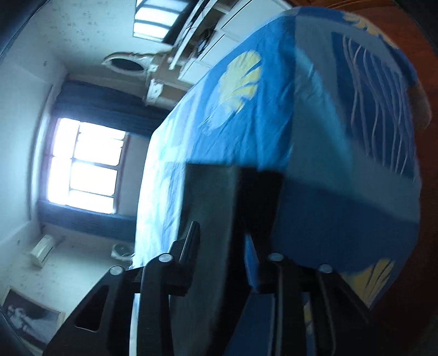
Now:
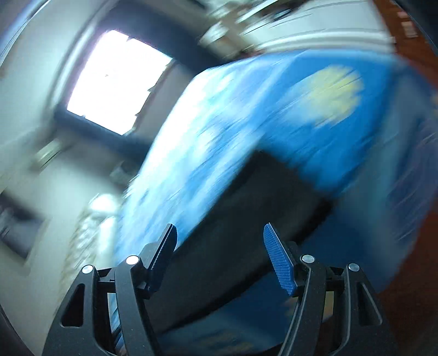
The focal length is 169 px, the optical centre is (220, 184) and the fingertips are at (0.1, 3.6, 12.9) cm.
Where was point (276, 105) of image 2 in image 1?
[202, 121]
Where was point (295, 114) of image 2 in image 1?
[215, 118]
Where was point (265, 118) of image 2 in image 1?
[197, 138]
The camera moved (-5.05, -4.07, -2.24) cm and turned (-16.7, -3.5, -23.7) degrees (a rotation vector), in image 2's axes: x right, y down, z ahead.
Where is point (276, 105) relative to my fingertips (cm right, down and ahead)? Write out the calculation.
Same point in image 1: (202, 121)
Lens distortion: too large to triangulate
Depth: about 24.7 cm
Right of the camera: about 9.2 cm
Down from the camera: about -13.1 cm
From the fingertips = (right, down, depth) - fingertips = (9.2, -13.1, 24.7) - (0.1, 3.6, 12.9) = (9.1, -16.7, 11.8) cm
Between the fingers? no
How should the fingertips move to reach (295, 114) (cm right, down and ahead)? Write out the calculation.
Same point in image 1: (215, 118)
Lens distortion: too large to triangulate
Depth: about 20.6 cm
Right of the camera: about 10.5 cm
Down from the camera: about -9.9 cm
From the fingertips = (right, down, depth) - fingertips = (10.5, -9.9, 20.6) - (0.1, 3.6, 12.9) = (10.4, -13.5, 7.7) cm
Between the fingers? no
